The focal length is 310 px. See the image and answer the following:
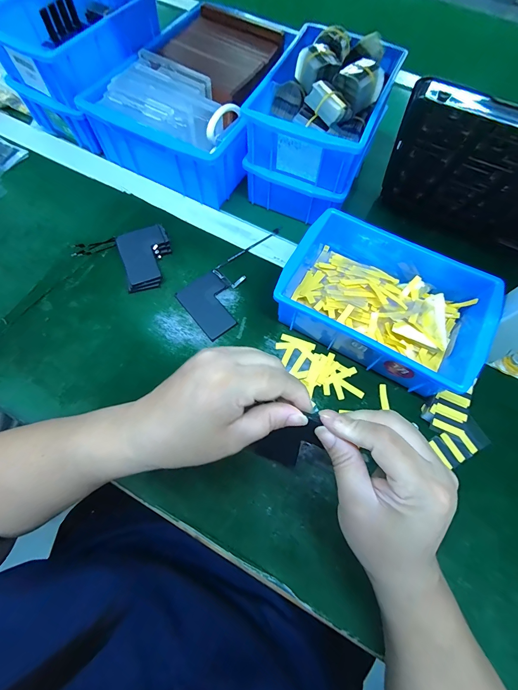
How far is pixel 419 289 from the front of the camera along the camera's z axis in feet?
1.147

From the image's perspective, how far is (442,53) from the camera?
650 mm

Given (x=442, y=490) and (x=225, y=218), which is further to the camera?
(x=225, y=218)

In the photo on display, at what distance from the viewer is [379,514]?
6.90 inches

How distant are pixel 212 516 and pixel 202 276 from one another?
0.262 metres

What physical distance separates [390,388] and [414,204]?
261 mm

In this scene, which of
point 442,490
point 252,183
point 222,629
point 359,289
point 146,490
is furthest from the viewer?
point 252,183

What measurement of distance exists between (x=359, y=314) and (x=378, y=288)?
3.9 cm

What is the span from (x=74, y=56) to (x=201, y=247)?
0.261 metres

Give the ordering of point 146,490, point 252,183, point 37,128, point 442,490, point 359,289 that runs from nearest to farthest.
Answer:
point 442,490 < point 146,490 < point 359,289 < point 252,183 < point 37,128

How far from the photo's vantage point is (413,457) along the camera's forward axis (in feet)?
0.560

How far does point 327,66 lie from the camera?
0.330 m

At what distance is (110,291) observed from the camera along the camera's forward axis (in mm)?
364

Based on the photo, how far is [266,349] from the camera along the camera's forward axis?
1.129 ft

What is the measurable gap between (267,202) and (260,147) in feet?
0.234

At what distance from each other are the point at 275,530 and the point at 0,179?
22.71 inches

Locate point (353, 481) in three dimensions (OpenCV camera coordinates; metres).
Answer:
(0.059, 0.085, 0.190)

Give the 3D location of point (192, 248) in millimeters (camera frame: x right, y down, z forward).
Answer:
(-86, -125, 397)

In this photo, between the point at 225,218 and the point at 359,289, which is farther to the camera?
the point at 225,218

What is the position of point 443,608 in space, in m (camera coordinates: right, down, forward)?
(0.111, 0.160, 0.185)

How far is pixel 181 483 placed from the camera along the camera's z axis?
292 millimetres

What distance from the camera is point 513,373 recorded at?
34.0 centimetres

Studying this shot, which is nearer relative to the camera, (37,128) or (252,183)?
(252,183)
